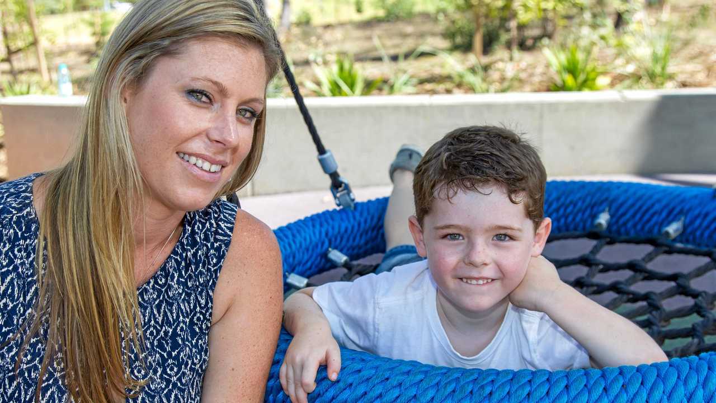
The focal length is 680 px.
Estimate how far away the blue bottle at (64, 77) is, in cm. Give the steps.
Endpoints: (62, 62), (66, 95)
Actual span: about 21.3 cm
Span in pixels = sqrt((66 - 62)^2 + (95 - 62)^2) = 33 px
Distance from the camera = focal length * actual span / span in pixels = 680 * 21.3 / 33 = 438.9 cm
